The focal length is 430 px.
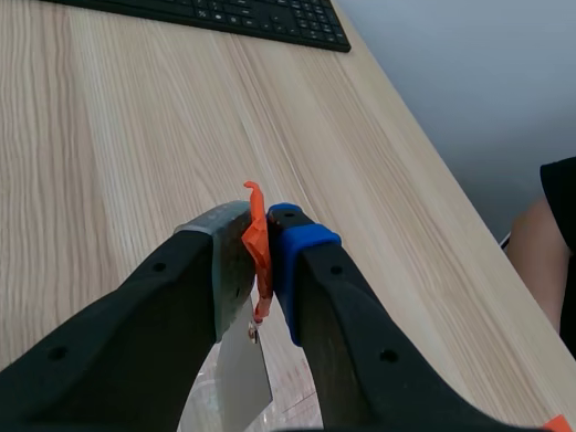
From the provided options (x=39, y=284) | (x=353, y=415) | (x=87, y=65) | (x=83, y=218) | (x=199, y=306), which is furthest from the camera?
(x=87, y=65)

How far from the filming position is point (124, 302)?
0.252ft

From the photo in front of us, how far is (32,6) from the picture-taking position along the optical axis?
0.406 m

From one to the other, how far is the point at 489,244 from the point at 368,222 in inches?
6.20

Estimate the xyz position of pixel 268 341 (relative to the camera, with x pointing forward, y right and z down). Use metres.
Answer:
(0.308, -0.014, 0.089)

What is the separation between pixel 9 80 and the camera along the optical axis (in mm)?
349

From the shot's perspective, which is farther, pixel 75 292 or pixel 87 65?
pixel 87 65

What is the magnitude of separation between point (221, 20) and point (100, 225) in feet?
1.001

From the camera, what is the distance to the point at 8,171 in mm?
305

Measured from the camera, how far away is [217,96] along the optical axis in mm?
435

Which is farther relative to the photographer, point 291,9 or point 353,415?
point 291,9

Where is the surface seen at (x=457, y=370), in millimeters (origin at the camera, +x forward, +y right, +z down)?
(357, 141, 129)

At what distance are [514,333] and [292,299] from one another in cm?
38.1

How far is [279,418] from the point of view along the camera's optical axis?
0.281m

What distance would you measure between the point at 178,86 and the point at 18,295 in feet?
0.792

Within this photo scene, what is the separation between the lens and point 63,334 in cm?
6.9

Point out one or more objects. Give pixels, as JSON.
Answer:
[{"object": "flat grey strip", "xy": [241, 370]}]

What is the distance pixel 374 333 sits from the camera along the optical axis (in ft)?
0.232
